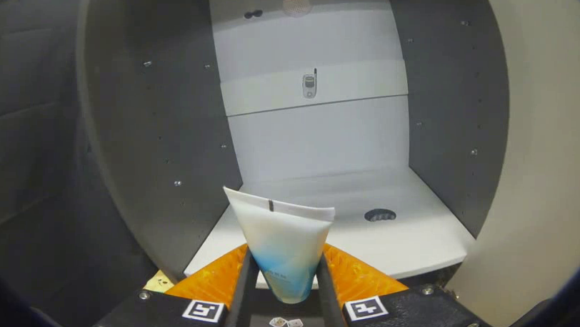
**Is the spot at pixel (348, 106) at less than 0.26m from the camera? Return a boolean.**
False

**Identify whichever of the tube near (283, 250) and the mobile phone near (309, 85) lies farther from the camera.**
The mobile phone

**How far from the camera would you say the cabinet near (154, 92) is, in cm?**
Approximately 22.0cm

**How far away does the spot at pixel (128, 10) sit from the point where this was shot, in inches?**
Approximately 5.8in

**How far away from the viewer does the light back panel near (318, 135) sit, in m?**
Approximately 0.418m

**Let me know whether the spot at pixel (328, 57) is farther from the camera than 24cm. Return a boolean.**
True

